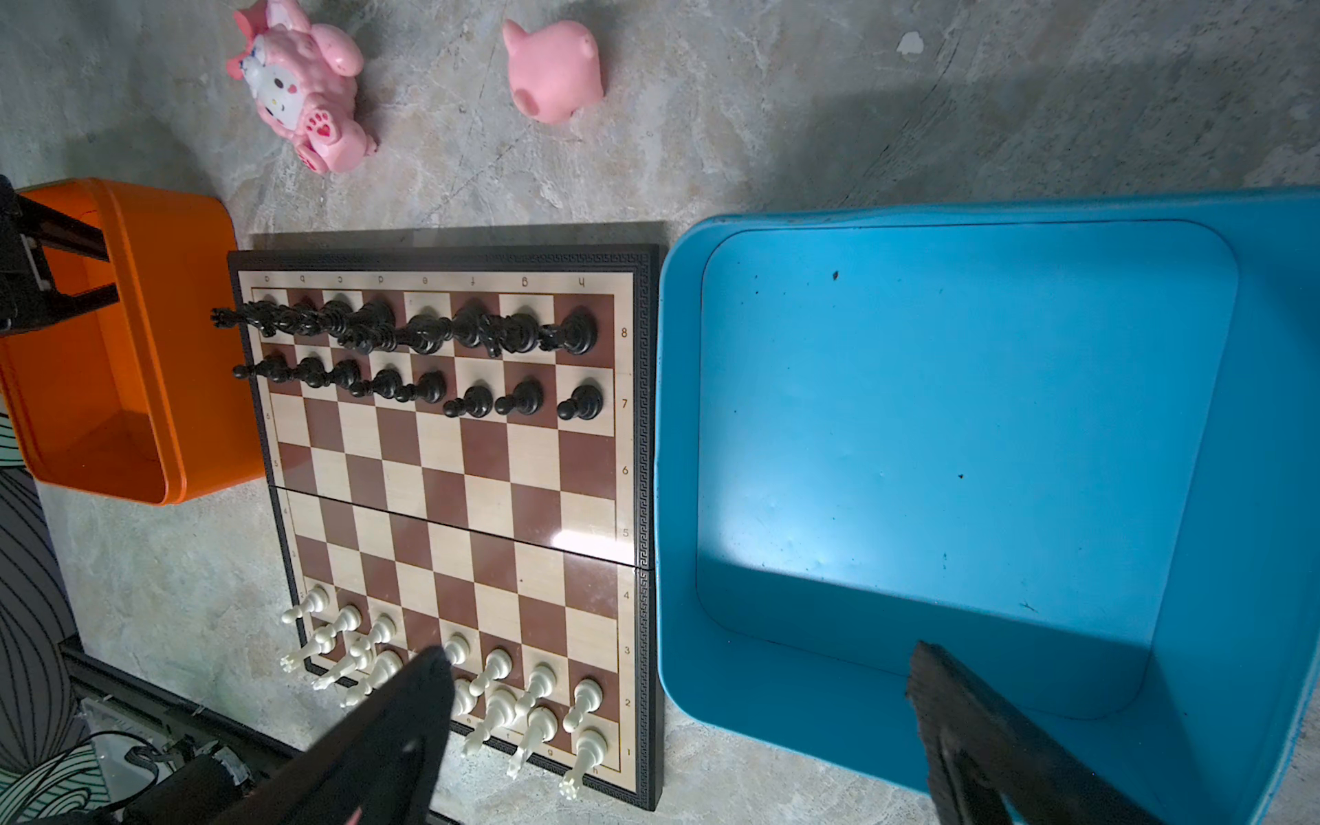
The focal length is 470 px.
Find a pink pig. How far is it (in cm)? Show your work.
Position in the image: (300, 64)
Endpoints: (259, 115), (356, 46)
Size in the image = sqrt((356 - 259)^2 + (115 - 46)^2) = 119 px
Physical size ≈ 5.9 cm
Distance = focal length * physical size / size in the image = 470 * 5.9 / 119 = 23.3 cm
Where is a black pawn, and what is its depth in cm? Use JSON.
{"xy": [584, 405], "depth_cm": 21.5}
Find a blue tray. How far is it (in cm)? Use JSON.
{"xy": [987, 414], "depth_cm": 18.2}
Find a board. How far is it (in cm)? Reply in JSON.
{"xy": [474, 528], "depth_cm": 26.4}
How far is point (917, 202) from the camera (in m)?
0.178
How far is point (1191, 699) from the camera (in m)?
0.157
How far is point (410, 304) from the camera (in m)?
0.248
